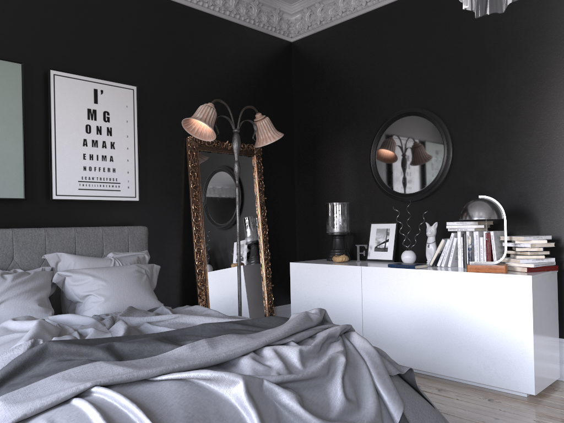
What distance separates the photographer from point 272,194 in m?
5.73

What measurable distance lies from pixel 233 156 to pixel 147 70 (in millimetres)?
1236

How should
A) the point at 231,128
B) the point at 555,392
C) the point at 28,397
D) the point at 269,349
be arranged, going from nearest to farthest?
the point at 28,397 < the point at 269,349 < the point at 555,392 < the point at 231,128

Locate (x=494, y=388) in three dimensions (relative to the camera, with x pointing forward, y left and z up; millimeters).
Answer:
(3677, -1599, -1260)

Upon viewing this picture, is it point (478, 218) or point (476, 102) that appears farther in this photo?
point (476, 102)

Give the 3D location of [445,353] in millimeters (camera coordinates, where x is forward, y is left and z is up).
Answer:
(3895, -1307, -1058)

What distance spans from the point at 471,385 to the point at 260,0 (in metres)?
4.50

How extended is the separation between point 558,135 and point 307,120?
2.76m

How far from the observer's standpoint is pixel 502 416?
125 inches

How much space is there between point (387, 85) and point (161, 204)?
102 inches

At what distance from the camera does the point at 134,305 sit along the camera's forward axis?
142 inches

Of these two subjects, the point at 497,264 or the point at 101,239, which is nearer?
the point at 497,264

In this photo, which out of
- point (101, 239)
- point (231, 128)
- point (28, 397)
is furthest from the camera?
point (231, 128)

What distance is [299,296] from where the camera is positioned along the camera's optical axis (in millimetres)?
5050

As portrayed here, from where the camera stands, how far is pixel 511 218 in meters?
4.15

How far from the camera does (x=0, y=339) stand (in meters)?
2.47

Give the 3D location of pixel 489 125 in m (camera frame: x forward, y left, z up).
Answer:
(4.28, -1.82, 0.84)

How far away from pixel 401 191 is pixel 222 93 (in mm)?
2154

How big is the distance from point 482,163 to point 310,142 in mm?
2098

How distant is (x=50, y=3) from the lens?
4.02 m

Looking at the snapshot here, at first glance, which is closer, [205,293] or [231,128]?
[205,293]

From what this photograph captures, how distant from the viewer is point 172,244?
4.77m

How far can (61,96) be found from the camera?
13.2 ft
